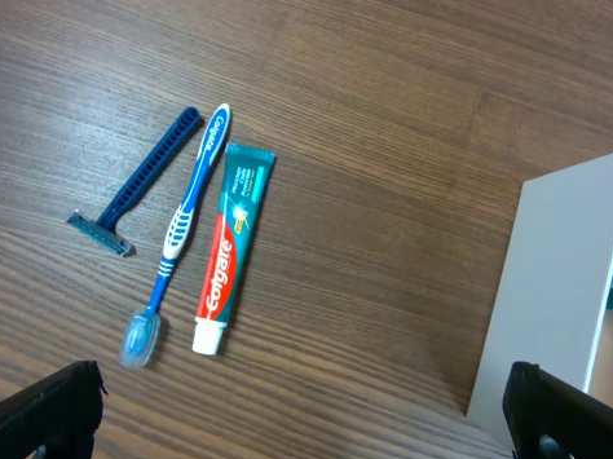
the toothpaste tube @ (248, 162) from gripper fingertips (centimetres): 22.0
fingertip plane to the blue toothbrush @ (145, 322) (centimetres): 14.8
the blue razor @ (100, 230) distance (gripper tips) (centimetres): 22.9
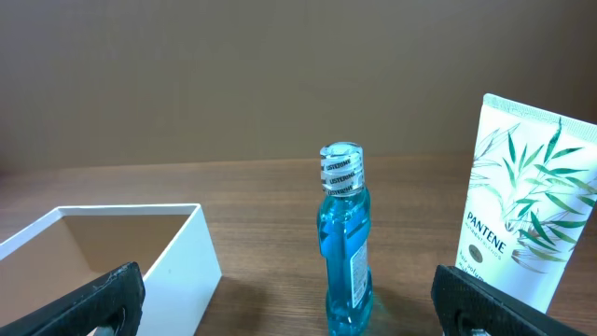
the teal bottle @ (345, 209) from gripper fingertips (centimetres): 12.8
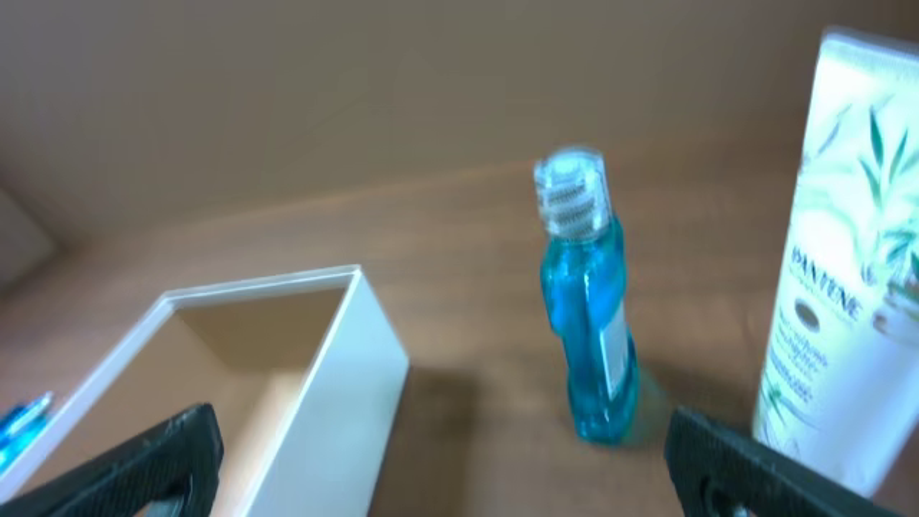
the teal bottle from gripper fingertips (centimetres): 13.3
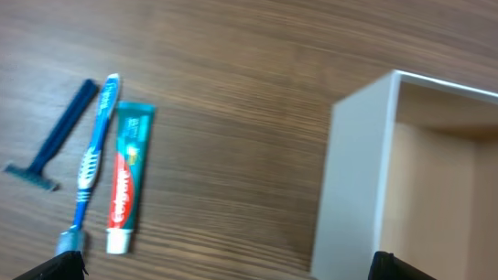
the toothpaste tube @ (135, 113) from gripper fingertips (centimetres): 23.0
